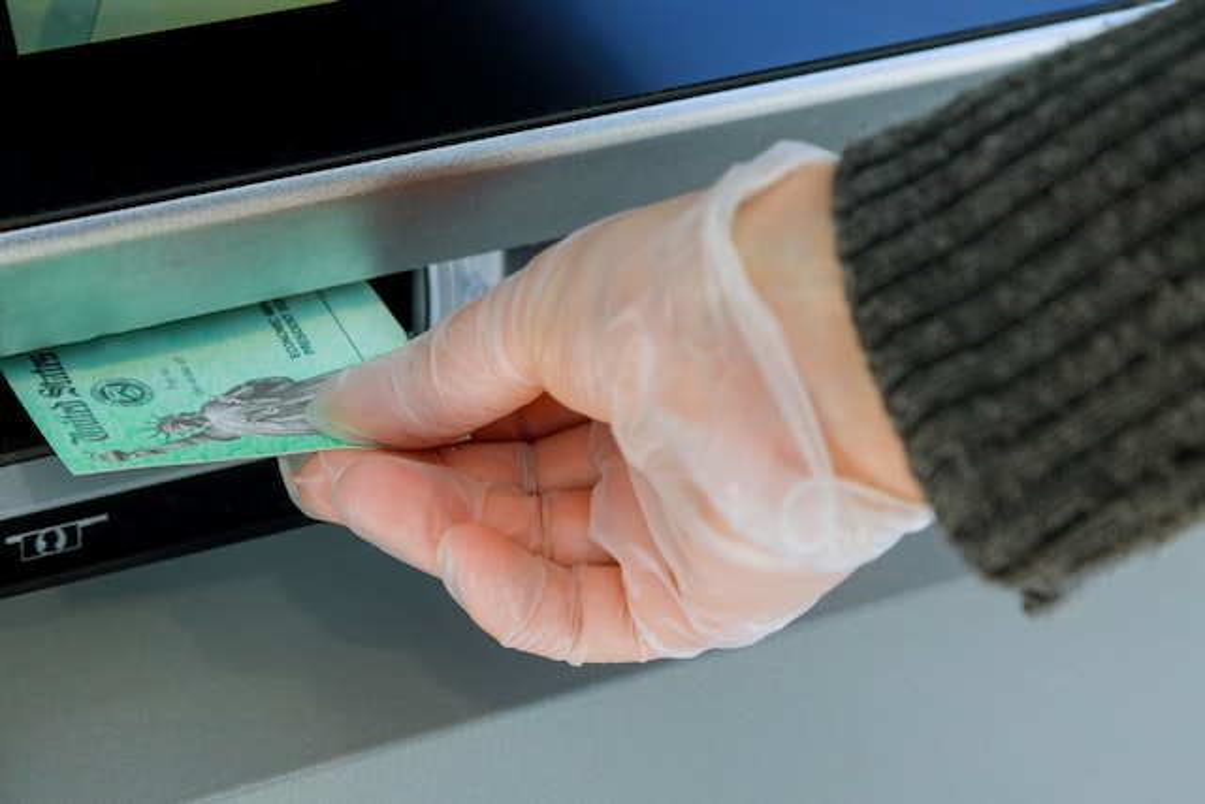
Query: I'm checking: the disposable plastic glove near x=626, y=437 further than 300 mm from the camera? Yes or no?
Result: Yes.
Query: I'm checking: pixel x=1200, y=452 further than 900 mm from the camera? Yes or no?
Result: No.
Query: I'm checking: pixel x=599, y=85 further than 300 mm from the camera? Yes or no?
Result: Yes.
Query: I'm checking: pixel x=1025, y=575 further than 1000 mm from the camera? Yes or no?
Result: No.
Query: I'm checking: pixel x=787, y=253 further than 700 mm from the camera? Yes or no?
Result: No.
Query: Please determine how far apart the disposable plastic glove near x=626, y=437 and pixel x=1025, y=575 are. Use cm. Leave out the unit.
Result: 10.6
